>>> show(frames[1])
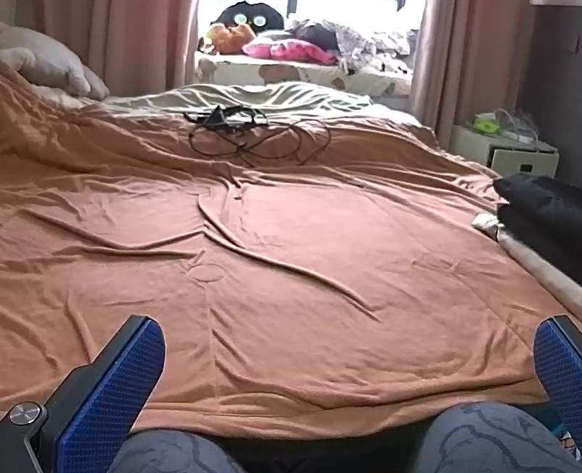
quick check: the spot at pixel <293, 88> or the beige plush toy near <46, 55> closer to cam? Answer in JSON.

{"value": "beige plush toy near <46, 55>"}

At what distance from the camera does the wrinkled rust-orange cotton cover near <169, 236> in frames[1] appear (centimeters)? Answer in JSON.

{"value_cm": 76.5}

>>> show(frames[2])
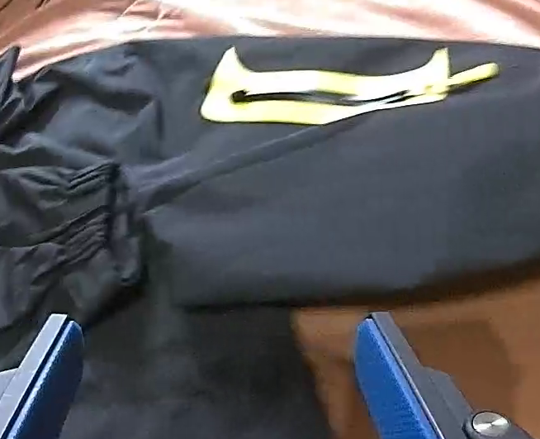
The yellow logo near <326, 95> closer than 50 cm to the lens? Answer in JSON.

{"value": true}

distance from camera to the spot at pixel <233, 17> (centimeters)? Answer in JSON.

{"value_cm": 40.2}

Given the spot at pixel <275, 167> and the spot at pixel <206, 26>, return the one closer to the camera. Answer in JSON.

{"value": "spot at pixel <275, 167>"}

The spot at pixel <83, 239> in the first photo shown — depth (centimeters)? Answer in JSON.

{"value_cm": 71.9}

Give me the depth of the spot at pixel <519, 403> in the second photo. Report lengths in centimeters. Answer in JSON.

{"value_cm": 19.4}

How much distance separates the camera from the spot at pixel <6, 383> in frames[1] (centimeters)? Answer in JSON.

{"value_cm": 38.5}

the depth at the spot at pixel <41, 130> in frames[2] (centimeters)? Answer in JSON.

{"value_cm": 38.0}

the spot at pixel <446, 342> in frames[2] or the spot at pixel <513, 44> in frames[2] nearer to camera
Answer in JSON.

{"value": "spot at pixel <446, 342> in frames[2]"}

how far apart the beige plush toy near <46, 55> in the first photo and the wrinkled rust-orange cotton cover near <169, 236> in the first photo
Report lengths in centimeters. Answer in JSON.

{"value_cm": 94.2}

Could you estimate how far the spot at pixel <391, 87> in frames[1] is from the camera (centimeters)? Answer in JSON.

{"value_cm": 211.7}

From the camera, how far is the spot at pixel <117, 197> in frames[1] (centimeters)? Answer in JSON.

{"value_cm": 92.0}

